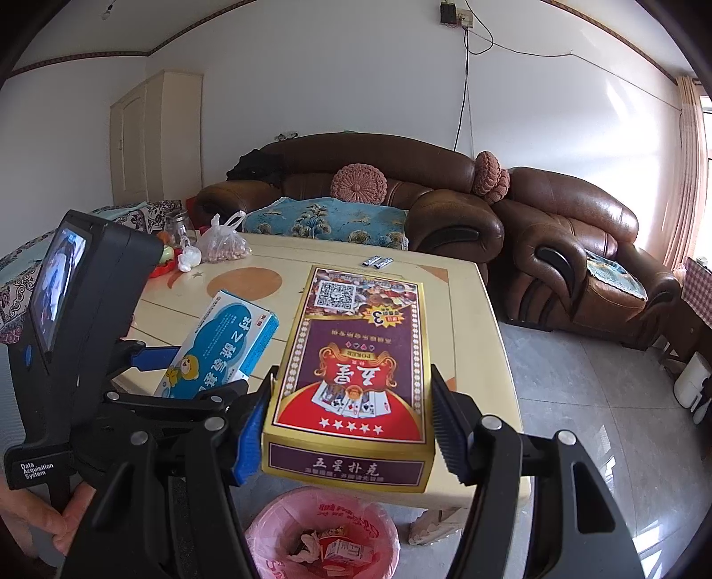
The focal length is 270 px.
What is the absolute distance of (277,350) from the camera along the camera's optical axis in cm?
47.3

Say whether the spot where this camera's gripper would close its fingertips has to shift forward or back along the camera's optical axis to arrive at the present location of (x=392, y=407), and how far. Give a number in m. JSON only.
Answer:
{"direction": "back", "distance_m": 0.034}

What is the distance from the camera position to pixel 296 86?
5.729ft

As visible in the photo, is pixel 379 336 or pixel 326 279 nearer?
pixel 379 336

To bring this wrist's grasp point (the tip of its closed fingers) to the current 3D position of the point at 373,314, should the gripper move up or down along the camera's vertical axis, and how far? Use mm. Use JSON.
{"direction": "up", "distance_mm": 30}

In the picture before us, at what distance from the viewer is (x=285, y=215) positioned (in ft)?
4.780

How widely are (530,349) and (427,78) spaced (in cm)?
198.0

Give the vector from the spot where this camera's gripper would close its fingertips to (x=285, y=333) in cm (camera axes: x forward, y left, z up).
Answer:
(38.7, 13.0, -2.7)

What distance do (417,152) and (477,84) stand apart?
32.46 inches

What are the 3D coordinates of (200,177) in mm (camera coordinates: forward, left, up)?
(2422, 1660, 1348)

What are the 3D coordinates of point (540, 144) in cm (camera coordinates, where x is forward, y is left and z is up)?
(147.0, -143.6, 120.2)

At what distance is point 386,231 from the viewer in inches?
51.34

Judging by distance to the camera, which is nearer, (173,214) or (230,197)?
(173,214)

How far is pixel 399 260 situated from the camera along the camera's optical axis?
2.804 feet

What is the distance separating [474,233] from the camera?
3.848 ft

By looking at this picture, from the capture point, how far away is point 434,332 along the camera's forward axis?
541mm

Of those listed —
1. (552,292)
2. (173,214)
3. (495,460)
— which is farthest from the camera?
(552,292)

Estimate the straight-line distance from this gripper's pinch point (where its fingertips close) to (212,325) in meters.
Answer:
0.130

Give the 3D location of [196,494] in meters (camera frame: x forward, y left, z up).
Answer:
(0.042, 0.035, -0.043)

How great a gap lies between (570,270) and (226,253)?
157.3 centimetres

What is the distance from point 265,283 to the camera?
2.270ft

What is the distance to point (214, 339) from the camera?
18.8 cm

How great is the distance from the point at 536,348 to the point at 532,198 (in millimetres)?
1027

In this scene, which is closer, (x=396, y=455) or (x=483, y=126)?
(x=396, y=455)

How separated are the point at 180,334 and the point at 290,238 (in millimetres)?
611

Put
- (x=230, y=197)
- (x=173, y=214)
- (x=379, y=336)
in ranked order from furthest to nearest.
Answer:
(x=230, y=197) > (x=173, y=214) > (x=379, y=336)

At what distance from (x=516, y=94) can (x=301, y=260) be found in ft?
6.794
